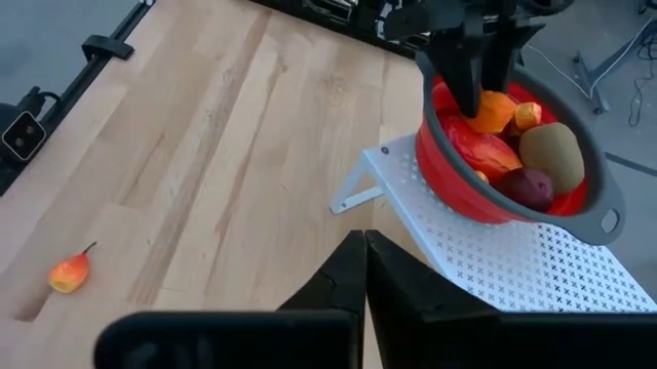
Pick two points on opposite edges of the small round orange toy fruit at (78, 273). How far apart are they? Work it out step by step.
Physical size ≈ 2.6 cm
Edge pixels: (70, 259), (83, 281)
Size in pixels = sqrt((83 - 70)^2 + (281 - 259)^2) = 26 px
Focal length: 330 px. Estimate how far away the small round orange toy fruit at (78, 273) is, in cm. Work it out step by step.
Depth = focal length * physical size / size in pixels = 330 * 2.6 / 26 = 33.0 cm
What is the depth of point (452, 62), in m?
0.287
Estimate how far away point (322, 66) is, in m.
0.598
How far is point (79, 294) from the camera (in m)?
0.325
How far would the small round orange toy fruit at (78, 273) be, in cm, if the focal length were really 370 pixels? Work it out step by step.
Depth = focal length * physical size / size in pixels = 370 * 2.6 / 26 = 37.0 cm
